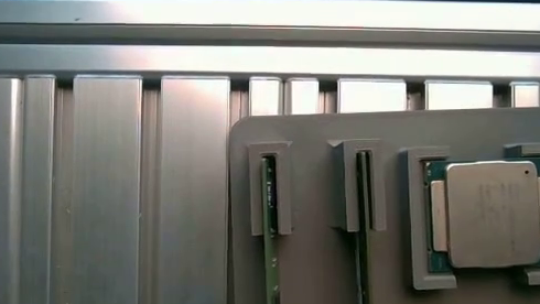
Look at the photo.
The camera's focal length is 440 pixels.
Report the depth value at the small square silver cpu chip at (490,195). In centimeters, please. 17.4 centimeters, roughly.
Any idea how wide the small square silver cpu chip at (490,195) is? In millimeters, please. I'd say 37 millimeters.
